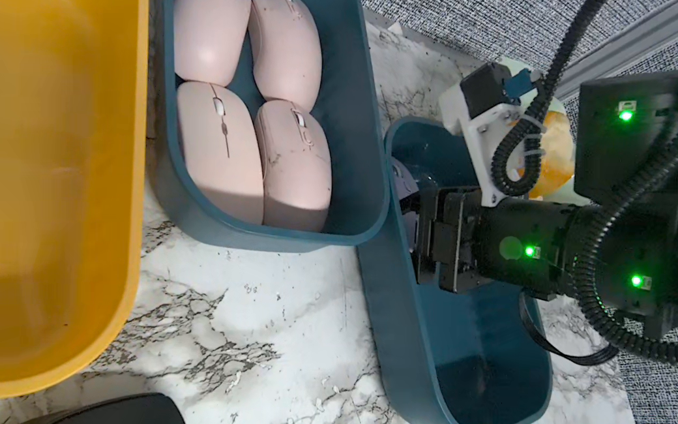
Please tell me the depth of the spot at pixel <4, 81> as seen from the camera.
Estimated at 23.2 cm.
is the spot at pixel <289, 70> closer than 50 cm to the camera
yes
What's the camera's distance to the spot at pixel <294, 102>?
Close to 34.8 cm.
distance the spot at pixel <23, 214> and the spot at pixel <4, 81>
They're about 7.2 cm apart.
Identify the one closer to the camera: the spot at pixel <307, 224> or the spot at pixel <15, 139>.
The spot at pixel <15, 139> is closer.
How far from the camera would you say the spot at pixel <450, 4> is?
55.7 cm from the camera.
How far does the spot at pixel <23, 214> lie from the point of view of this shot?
Maybe 21.8 cm.
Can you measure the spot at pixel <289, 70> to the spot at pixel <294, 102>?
Close to 2.3 cm.
